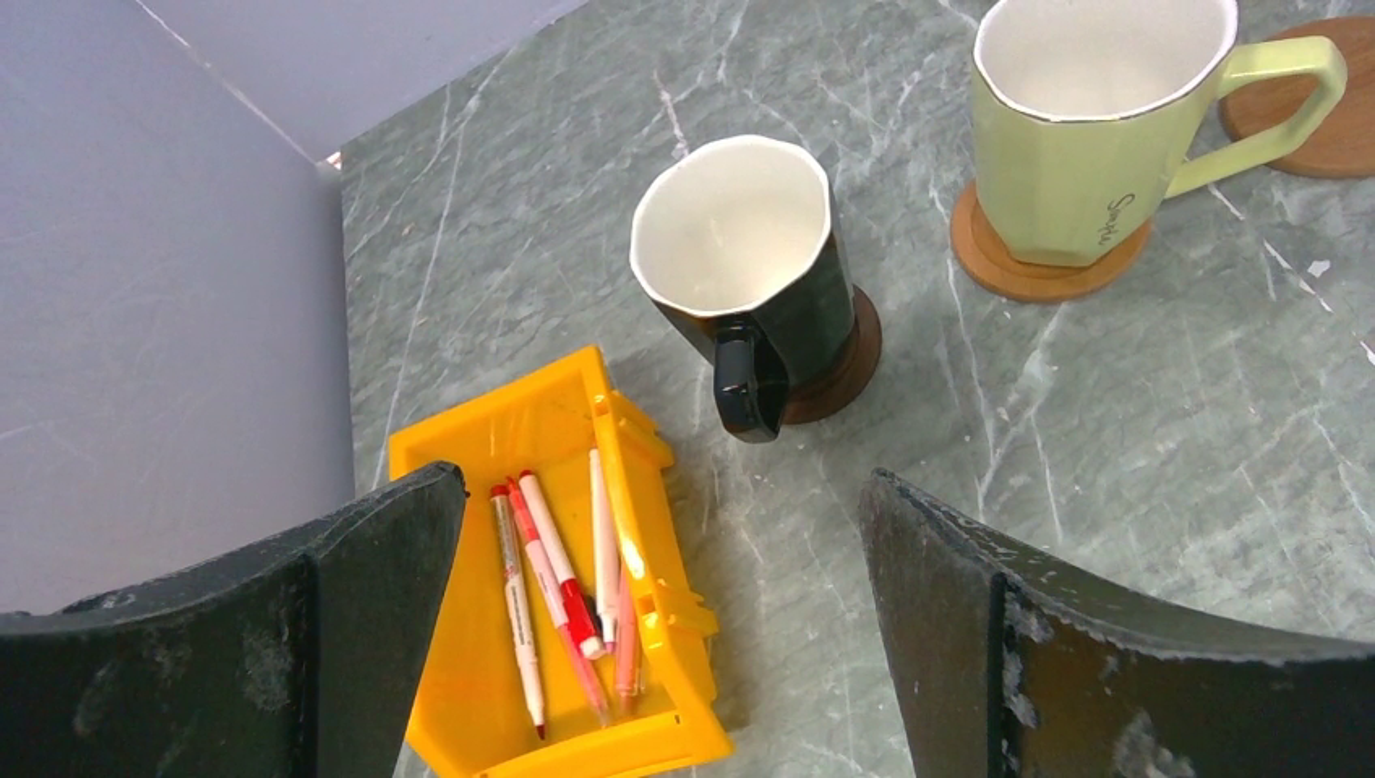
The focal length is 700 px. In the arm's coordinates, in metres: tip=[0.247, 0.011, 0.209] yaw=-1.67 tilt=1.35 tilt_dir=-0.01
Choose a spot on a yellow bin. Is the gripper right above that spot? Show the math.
Yellow bin: pixel (532, 425)
Going straight down, the gripper lands at: (829, 613)
Error right in the image: about -0.135 m
Error up in the image: about 0.090 m
Image right, in the arm's axes = (cos(yaw), sin(yaw)) = (cos(-1.67), sin(-1.67)) = (-0.099, -0.995)
Image up, in the arm's axes = (-sin(yaw), cos(yaw)) = (0.995, -0.099)
Move = error right * image right + error up * image up = -0.135 * (-0.099, -0.995) + 0.090 * (0.995, -0.099) = (0.103, 0.125) m
Goal = tip + move = (0.247, 0.011) + (0.103, 0.125) = (0.350, 0.136) m
Distance to move = sqrt(0.103^2 + 0.125^2) = 0.162 m
Lined up (within 0.02 m)? 0.162 >= 0.02, so no
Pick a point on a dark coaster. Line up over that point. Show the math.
Dark coaster: pixel (818, 397)
Going straight down, the gripper lands at: (829, 613)
Error right in the image: about 0.005 m
Error up in the image: about 0.101 m
Image right, in the arm's axes = (cos(yaw), sin(yaw)) = (cos(-1.67), sin(-1.67)) = (-0.099, -0.995)
Image up, in the arm's axes = (-sin(yaw), cos(yaw)) = (0.995, -0.099)
Move = error right * image right + error up * image up = 0.005 * (-0.099, -0.995) + 0.101 * (0.995, -0.099) = (0.100, -0.015) m
Goal = tip + move = (0.247, 0.011) + (0.100, -0.015) = (0.347, -0.004) m
Distance to move = sqrt(0.100^2 + (-0.015)^2) = 0.101 m
Lined up before the move (within 0.02 m)? 0.101 >= 0.02, so no
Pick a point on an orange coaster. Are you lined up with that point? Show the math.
Orange coaster: pixel (1014, 279)
Going straight down, the gripper lands at: (829, 613)
Error right in the image: about 0.103 m
Error up in the image: about 0.152 m
Image right, in the arm's axes = (cos(yaw), sin(yaw)) = (cos(-1.67), sin(-1.67)) = (-0.099, -0.995)
Image up, in the arm's axes = (-sin(yaw), cos(yaw)) = (0.995, -0.099)
Move = error right * image right + error up * image up = 0.103 * (-0.099, -0.995) + 0.152 * (0.995, -0.099) = (0.141, -0.118) m
Goal = tip + move = (0.247, 0.011) + (0.141, -0.118) = (0.388, -0.107) m
Distance to move = sqrt(0.141^2 + (-0.118)^2) = 0.184 m
Lined up (within 0.02 m)? 0.184 >= 0.02, so no
